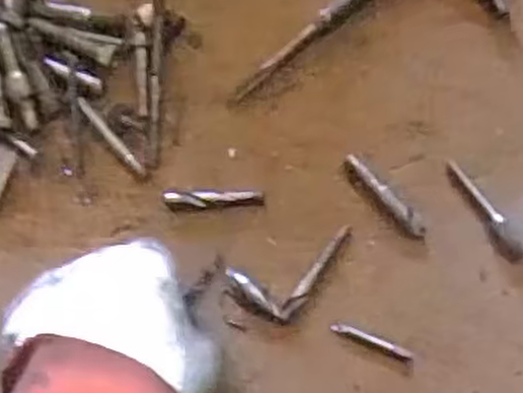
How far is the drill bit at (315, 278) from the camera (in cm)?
43.6
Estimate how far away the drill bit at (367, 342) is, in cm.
43.2
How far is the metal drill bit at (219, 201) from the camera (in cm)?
44.8
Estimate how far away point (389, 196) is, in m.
0.42
